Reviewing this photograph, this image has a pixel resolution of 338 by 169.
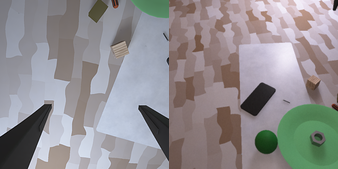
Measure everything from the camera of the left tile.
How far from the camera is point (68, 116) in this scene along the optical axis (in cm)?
46.4

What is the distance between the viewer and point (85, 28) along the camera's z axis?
1.253 ft

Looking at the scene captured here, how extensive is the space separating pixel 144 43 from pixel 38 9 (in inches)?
12.17

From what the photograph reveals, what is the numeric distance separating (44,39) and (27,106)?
0.746ft

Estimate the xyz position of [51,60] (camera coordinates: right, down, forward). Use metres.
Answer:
(-0.100, -0.073, 0.409)

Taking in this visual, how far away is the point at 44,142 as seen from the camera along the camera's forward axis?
1.630ft

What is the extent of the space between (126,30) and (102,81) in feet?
0.52

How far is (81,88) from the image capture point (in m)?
0.43

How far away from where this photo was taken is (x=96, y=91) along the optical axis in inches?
17.15

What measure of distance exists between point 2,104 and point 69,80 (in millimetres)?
241

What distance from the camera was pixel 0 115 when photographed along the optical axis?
466mm

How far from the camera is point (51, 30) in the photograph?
1.260 feet

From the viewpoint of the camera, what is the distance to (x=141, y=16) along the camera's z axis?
37.2 centimetres

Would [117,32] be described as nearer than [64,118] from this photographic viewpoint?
Yes

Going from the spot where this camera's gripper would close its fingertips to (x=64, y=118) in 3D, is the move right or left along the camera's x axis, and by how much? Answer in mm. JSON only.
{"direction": "left", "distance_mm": 79}

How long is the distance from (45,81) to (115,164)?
405mm

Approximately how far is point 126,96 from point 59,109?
0.22m

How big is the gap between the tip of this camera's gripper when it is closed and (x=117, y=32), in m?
0.30

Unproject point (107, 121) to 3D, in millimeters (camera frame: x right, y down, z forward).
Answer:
(78, 126, 467)

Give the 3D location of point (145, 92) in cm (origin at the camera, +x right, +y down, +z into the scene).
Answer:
(19.2, 2.6, 43.5)

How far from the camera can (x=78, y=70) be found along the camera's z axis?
417 mm
